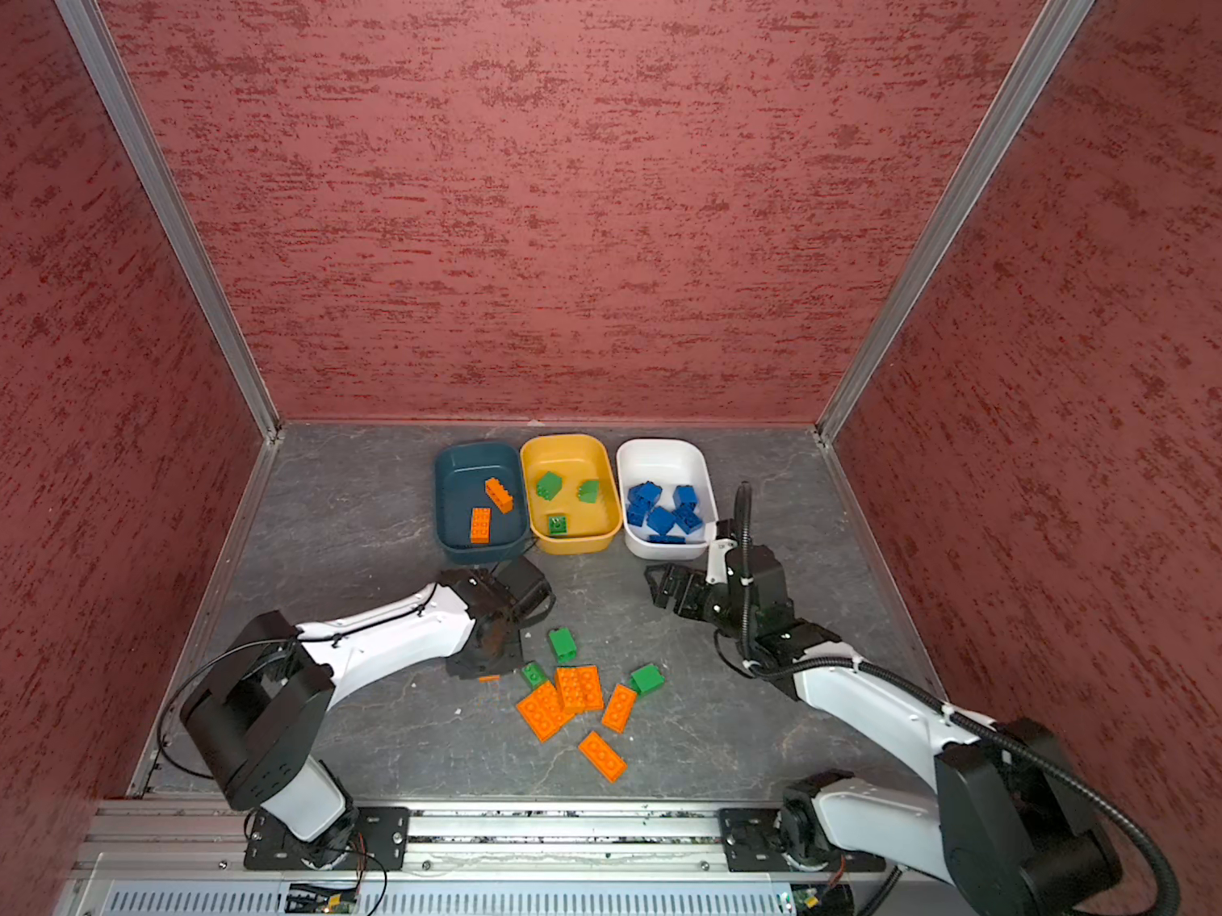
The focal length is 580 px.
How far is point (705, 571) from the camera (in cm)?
79.9
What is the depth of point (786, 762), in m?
0.826
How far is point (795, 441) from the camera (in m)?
1.214
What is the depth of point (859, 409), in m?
1.182
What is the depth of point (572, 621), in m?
0.963
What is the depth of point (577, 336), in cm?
109.1
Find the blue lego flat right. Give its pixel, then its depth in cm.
(637, 507), 106.6 cm
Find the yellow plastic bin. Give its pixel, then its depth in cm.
(575, 506), 111.0 cm
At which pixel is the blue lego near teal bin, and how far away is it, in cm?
(661, 520), 107.0 cm
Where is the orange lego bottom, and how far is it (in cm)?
(594, 746), 83.1 cm
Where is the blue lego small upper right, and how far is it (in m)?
(685, 496), 1.089 m
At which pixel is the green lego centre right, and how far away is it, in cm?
(564, 646), 90.5 cm
